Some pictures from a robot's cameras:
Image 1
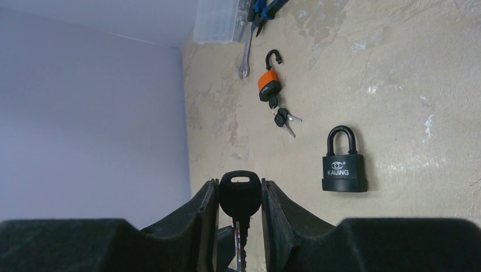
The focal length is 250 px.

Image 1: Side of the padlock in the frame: right.
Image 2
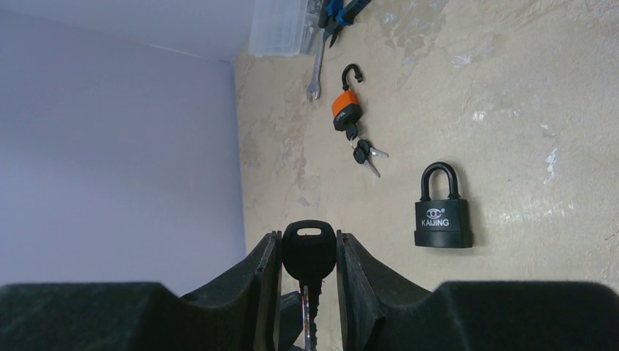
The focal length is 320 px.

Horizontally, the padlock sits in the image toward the right.
